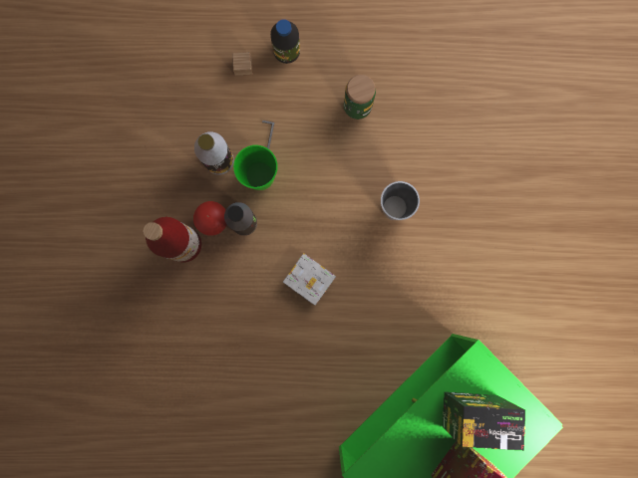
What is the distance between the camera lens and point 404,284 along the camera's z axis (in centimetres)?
157.2

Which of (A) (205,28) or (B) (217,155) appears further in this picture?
(A) (205,28)

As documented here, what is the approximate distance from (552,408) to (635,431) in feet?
0.580

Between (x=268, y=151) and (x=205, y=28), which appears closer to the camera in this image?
(x=268, y=151)

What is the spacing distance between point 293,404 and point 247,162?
515 mm

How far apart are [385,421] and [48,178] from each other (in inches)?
34.68

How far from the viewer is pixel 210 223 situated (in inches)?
59.81

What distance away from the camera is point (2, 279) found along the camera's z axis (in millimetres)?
1575

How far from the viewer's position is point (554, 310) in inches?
61.67

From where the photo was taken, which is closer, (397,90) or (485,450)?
(485,450)

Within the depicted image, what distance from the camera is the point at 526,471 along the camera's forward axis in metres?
1.538

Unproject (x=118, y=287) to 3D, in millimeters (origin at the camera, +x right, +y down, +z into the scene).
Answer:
(-425, 102, 1573)

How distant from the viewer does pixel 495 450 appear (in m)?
1.288

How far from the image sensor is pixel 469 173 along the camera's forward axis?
62.66 inches

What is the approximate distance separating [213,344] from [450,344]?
495 millimetres

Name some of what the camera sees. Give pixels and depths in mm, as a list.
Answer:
- cup (255,167): 1590 mm
- jar (359,97): 1470 mm

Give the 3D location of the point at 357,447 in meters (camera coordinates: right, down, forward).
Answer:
(0.079, 0.432, 1.536)

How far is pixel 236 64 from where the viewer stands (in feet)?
5.167
